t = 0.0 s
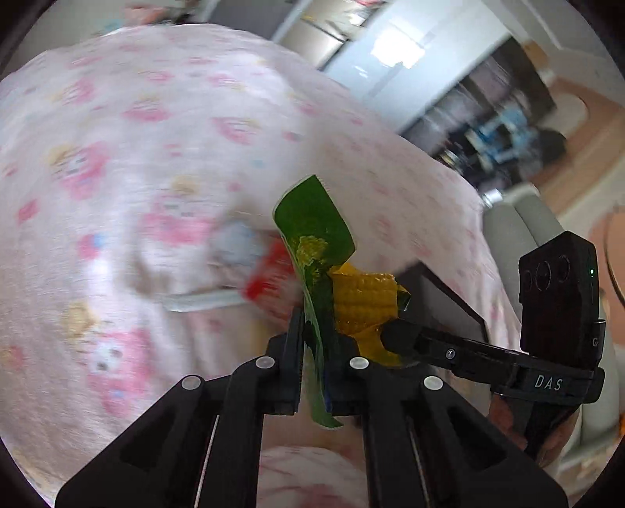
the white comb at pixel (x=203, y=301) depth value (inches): 8.2
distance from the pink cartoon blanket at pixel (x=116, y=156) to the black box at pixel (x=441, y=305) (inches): 20.3
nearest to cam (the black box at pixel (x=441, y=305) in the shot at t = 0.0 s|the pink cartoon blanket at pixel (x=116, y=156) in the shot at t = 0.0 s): pink cartoon blanket
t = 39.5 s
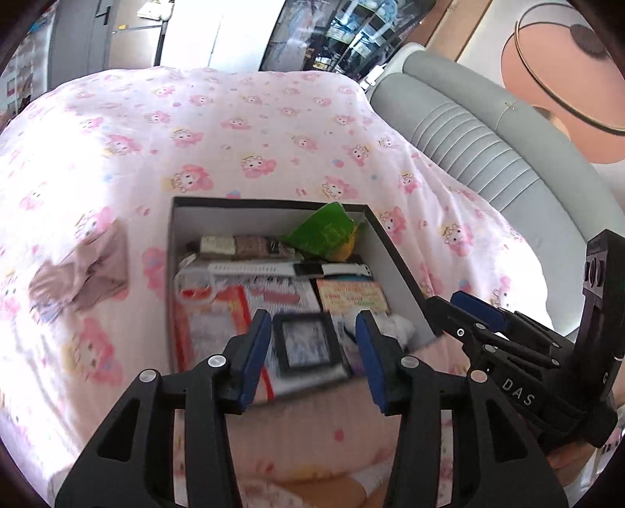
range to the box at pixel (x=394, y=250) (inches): 13.0
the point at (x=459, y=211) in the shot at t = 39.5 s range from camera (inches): 18.8
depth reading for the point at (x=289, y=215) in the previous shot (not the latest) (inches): 5.3
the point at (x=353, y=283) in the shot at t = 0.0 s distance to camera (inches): 5.0
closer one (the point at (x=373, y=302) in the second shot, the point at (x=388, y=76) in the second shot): point at (x=373, y=302) in the second shot
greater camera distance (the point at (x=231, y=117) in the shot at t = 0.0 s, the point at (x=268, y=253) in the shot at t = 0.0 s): point at (x=231, y=117) in the shot at t = 0.0 s
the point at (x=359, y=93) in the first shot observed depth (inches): 58.8
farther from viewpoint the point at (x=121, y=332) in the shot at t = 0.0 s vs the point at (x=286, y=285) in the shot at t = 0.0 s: point at (x=286, y=285) in the shot at t = 0.0 s
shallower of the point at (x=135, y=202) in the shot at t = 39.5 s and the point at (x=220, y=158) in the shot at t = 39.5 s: point at (x=135, y=202) in the shot at t = 39.5 s
